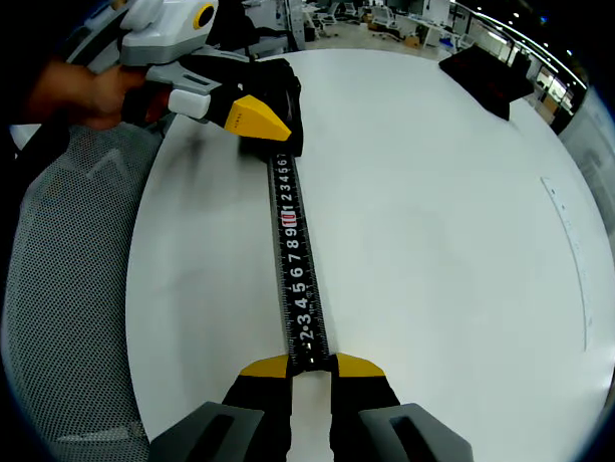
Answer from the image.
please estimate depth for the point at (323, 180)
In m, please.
0.178 m

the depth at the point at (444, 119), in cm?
21.5 cm

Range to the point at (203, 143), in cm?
22.7 cm

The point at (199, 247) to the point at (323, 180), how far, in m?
0.120 m

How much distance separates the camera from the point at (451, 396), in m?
0.092 m

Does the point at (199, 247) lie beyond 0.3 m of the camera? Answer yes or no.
no

